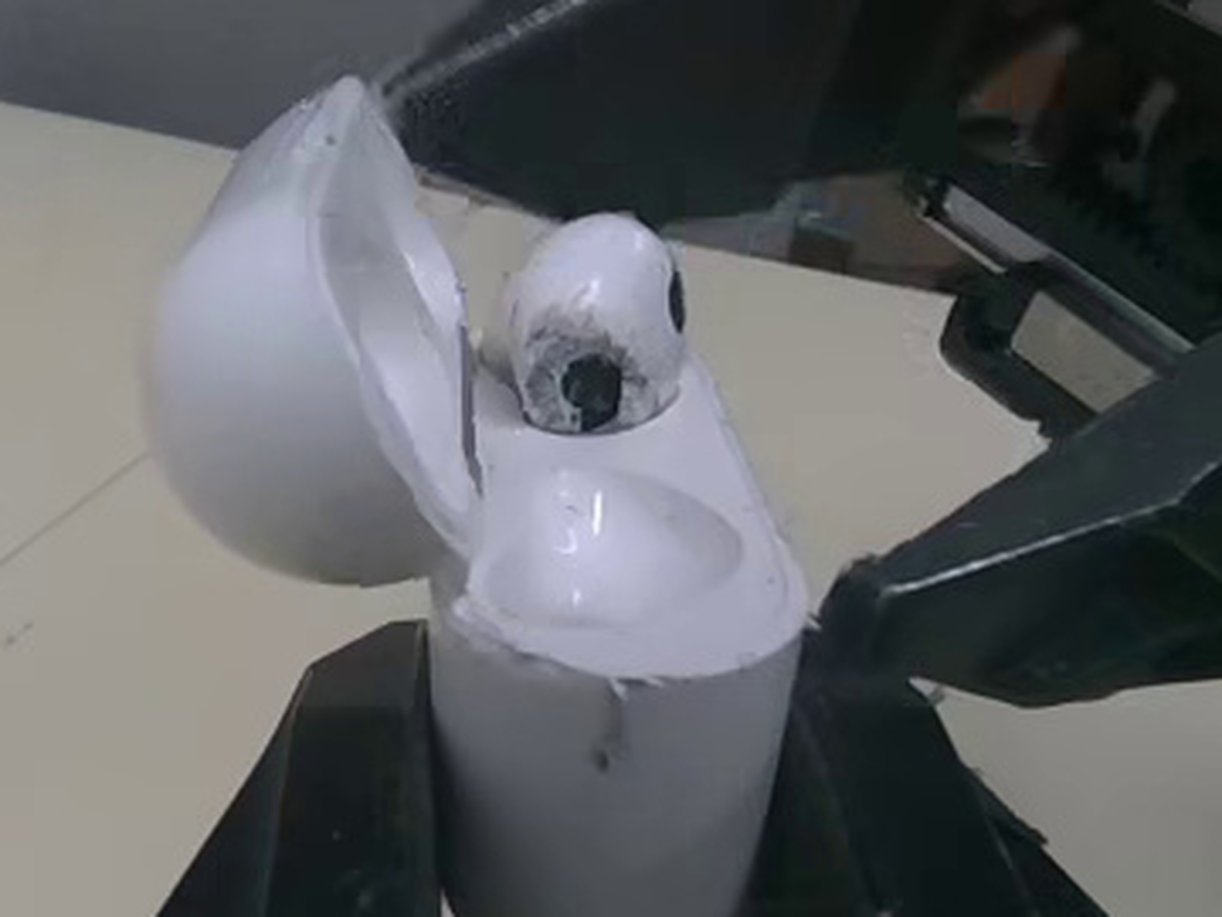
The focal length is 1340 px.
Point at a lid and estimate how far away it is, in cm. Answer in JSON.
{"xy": [307, 371], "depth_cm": 6.9}
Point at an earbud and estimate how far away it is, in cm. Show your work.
Location: (592, 314)
Endpoints: (572, 221), (618, 430)
Apparent size = √((618 − 572)² + (430 − 221)²) = 214 px
Real size ≈ 1.2 cm
Distance = focal length × real size ÷ apparent size = 1340 × 1.2 ÷ 214 = 7.5 cm
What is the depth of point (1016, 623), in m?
0.087
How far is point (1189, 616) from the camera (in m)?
0.093
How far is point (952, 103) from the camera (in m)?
0.129
